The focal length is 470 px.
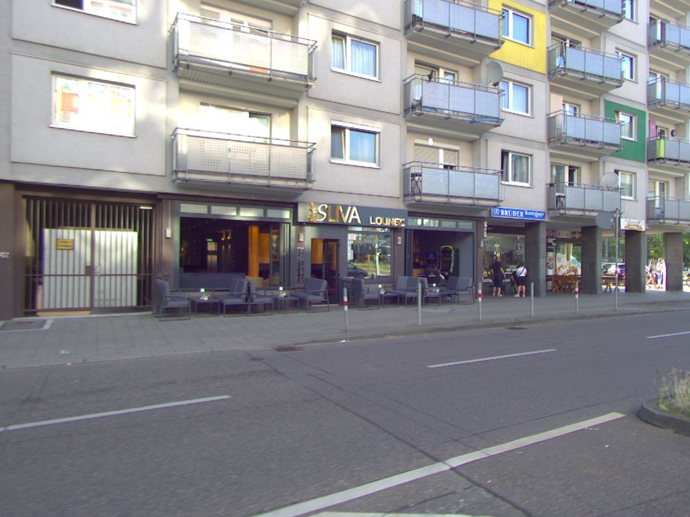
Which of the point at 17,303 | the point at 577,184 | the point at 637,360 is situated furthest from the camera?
the point at 577,184

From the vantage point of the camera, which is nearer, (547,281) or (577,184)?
(577,184)

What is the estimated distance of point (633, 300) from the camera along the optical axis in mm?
17913

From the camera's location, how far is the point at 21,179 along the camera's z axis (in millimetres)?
11461

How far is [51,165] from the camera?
11437mm

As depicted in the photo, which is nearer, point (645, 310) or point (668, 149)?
point (645, 310)

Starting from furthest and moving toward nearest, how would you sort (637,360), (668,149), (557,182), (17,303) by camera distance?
1. (668,149)
2. (557,182)
3. (17,303)
4. (637,360)

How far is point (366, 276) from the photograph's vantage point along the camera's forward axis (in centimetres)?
1729

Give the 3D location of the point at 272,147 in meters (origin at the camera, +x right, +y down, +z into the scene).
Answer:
(-2.01, -2.97, 13.02)

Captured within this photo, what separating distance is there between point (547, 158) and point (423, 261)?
279 inches

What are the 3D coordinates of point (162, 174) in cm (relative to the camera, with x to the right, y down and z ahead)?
(-484, -216, 1259)

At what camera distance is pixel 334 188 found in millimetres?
14913

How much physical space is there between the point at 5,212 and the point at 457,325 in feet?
36.1

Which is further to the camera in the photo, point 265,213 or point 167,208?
point 265,213

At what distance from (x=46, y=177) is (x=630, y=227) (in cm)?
2471

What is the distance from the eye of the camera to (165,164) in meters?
12.6

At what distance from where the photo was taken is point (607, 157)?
21645mm

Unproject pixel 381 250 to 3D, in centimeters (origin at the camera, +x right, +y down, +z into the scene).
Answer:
(133, -26, 1651)

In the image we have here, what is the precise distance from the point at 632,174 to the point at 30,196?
24.8 meters

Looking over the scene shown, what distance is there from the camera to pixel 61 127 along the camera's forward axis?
37.7 feet

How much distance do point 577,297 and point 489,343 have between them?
10721 mm

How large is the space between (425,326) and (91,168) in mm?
8999

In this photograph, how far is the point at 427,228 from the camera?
20.4 metres
